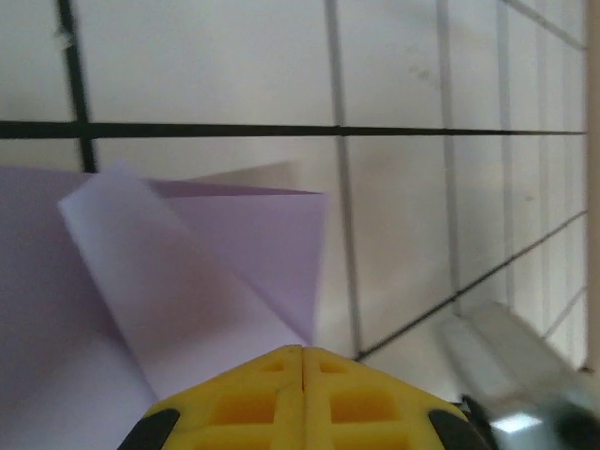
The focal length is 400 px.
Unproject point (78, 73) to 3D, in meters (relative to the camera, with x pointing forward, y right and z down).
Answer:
(0.095, -0.054, -0.037)

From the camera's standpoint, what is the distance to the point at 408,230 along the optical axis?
0.206 metres

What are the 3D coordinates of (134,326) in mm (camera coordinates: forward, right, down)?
(106, -45, 27)

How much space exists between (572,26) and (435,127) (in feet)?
1.206

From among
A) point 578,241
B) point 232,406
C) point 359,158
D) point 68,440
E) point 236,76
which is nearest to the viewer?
point 232,406

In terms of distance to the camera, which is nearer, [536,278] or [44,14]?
[44,14]

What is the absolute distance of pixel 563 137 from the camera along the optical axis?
0.435 metres

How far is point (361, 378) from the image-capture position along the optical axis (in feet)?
0.245

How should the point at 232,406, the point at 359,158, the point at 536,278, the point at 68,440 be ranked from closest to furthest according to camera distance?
the point at 232,406 → the point at 68,440 → the point at 359,158 → the point at 536,278

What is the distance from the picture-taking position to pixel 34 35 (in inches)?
3.48

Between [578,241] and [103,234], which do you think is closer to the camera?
[103,234]

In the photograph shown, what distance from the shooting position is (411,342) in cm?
21.2

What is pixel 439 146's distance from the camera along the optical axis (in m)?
0.229

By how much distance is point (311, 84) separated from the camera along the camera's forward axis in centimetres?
15.3

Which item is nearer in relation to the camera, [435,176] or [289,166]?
[289,166]

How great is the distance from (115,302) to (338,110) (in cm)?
11.2

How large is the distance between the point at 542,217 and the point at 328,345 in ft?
1.028

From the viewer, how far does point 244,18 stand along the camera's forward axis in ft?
0.425

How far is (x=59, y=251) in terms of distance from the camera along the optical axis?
93 mm

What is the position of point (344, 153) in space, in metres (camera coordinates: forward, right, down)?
(0.169, 0.019, -0.030)

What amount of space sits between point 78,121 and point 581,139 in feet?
1.905

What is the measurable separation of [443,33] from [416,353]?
0.182m

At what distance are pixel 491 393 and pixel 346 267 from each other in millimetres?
79
